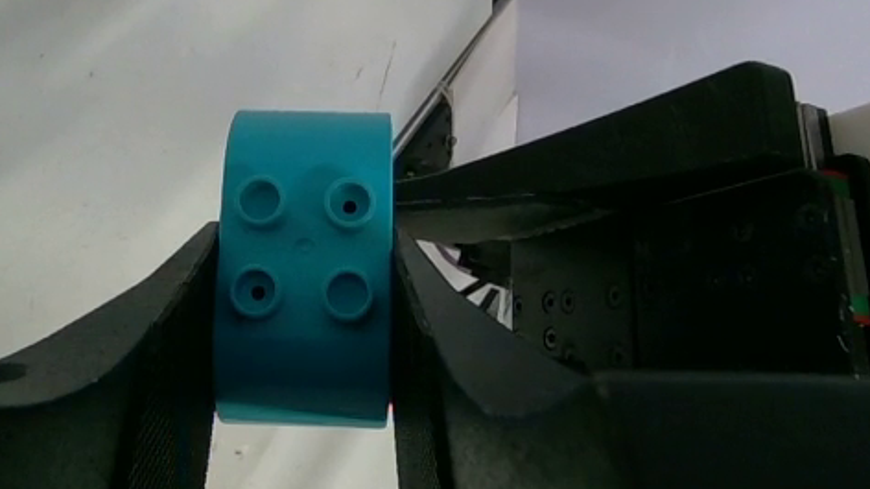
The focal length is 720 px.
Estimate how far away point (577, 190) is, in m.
0.162
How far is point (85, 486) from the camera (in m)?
0.063
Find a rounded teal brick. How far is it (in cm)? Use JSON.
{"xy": [306, 312], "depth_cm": 12.4}
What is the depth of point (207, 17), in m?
0.357
